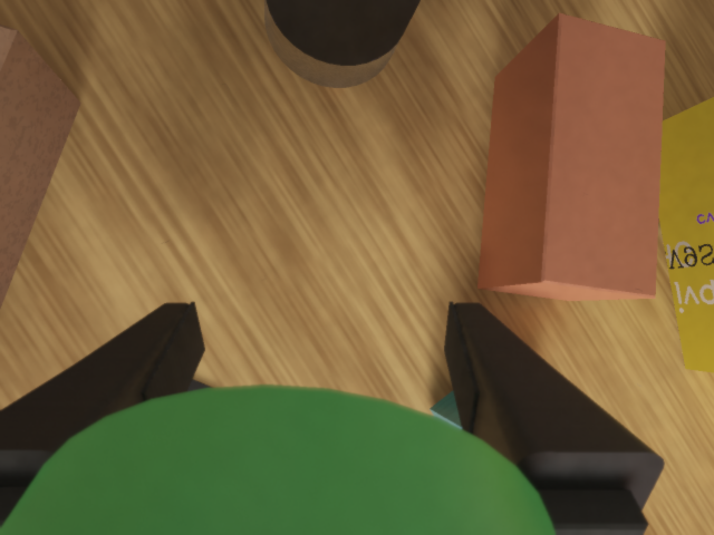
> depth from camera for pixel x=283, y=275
0.15 meters
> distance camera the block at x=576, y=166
0.13 meters
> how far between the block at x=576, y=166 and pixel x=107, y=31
0.15 meters
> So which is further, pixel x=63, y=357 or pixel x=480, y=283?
pixel x=480, y=283
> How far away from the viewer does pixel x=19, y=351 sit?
0.13 meters
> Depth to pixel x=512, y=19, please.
0.18 meters
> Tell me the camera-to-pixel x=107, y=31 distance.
0.15 meters
